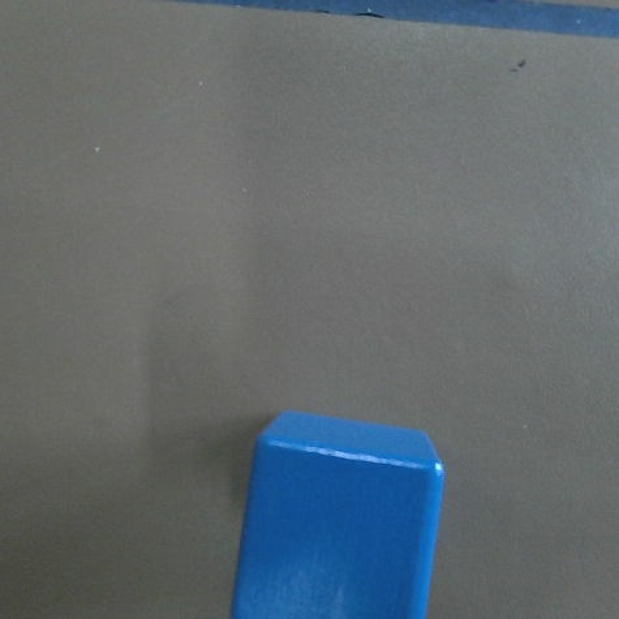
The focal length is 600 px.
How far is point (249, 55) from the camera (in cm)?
20.5
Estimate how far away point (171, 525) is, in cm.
20.3
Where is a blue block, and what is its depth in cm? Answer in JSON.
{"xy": [343, 501], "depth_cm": 15.1}
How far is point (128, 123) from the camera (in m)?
0.207
